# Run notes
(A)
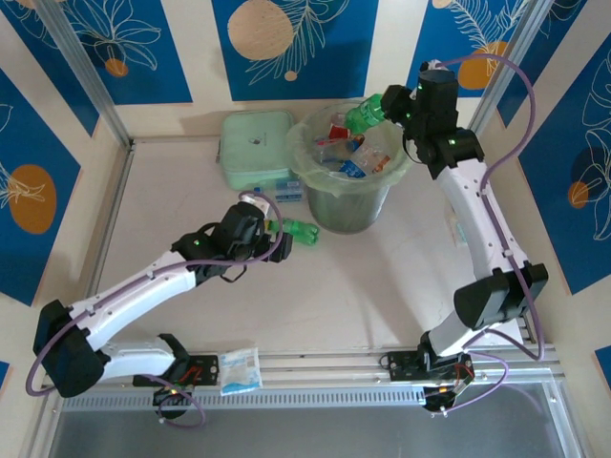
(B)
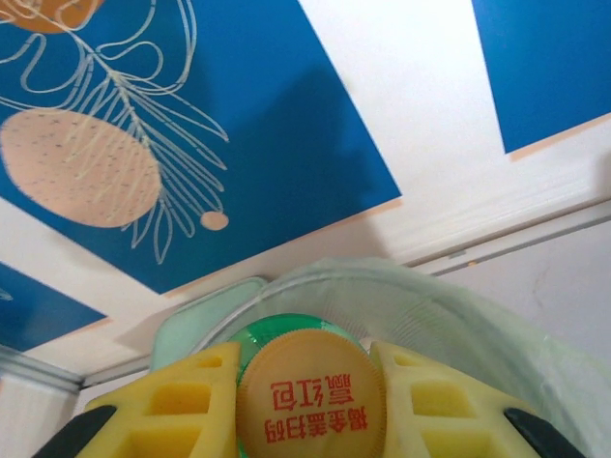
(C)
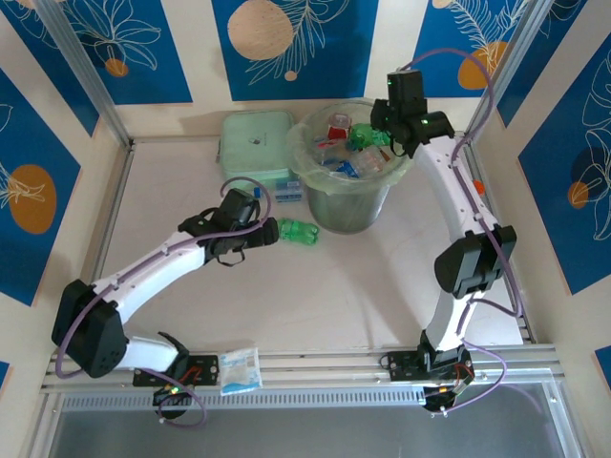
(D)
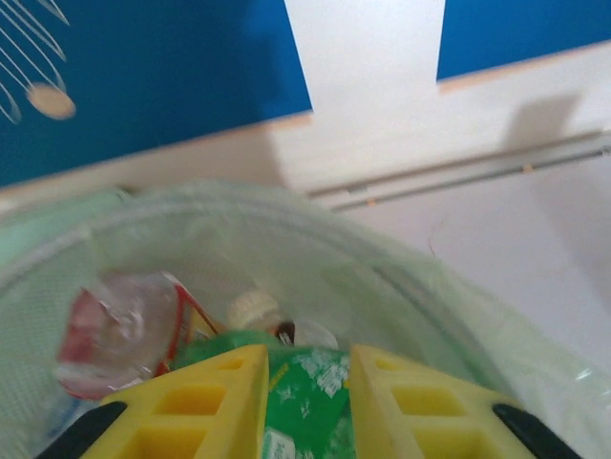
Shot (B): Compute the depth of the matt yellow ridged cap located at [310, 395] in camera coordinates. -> It's 7.5 cm away.
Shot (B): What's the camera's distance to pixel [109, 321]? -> Depth: 67.2 cm.
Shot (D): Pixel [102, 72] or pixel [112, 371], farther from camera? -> Probably pixel [102, 72].
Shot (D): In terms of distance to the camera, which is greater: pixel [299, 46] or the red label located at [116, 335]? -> Pixel [299, 46], it's more distant.
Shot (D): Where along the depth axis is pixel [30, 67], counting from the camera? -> It's roughly 30.4 cm from the lens.
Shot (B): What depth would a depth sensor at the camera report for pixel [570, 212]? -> About 49.2 cm.
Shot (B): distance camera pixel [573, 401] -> Maybe 14.8 cm.
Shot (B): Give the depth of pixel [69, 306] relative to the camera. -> 63.2 cm or so.
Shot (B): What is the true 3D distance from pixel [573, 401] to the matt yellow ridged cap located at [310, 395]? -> Straight line: 13.2 cm.
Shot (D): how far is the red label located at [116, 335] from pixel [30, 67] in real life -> Approximately 26.3 cm.
